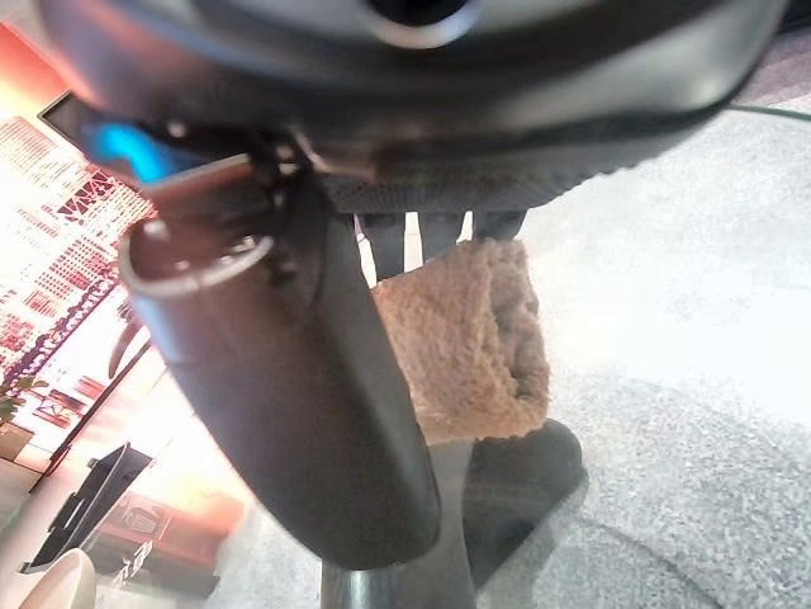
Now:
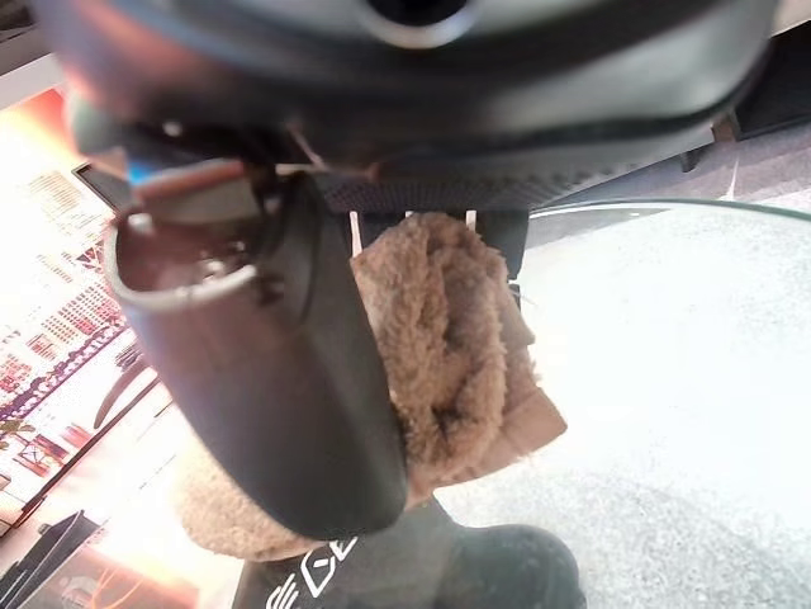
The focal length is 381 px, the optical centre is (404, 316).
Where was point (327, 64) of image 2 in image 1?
on the gripper
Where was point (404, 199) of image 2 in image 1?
on the gripper
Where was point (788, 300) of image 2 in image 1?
[781, 206]
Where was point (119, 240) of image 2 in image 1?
on the gripper
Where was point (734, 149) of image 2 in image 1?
hidden
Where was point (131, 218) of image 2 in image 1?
on the gripper
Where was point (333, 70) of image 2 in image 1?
on the gripper
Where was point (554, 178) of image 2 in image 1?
on the gripper
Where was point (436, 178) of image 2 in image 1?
on the gripper
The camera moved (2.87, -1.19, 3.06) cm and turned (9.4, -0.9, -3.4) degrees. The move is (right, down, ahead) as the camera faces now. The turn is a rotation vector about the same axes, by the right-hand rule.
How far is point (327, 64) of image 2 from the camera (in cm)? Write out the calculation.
In image 1: it moves with the camera, so can't triangulate
Depth by eye ≈ 4.7 cm
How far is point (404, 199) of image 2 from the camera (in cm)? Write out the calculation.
In image 1: it moves with the camera, so can't triangulate
Depth by eye ≈ 8.1 cm
